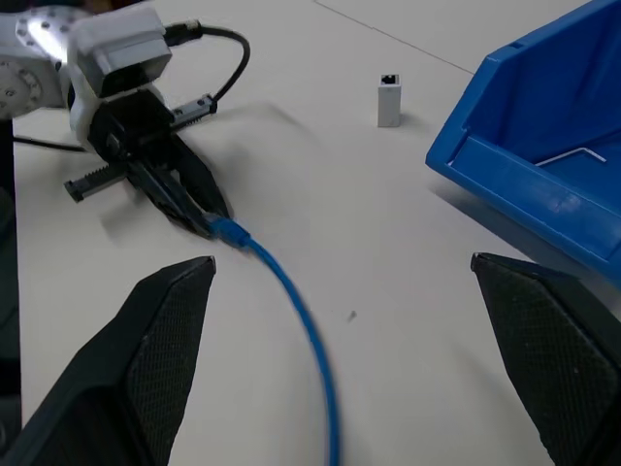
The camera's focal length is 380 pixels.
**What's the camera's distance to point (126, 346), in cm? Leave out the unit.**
6.2

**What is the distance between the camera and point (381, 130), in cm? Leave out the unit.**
29.5

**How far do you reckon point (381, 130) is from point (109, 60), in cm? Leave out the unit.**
18.9

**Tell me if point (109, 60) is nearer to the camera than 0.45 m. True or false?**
true

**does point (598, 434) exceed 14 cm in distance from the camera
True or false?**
false

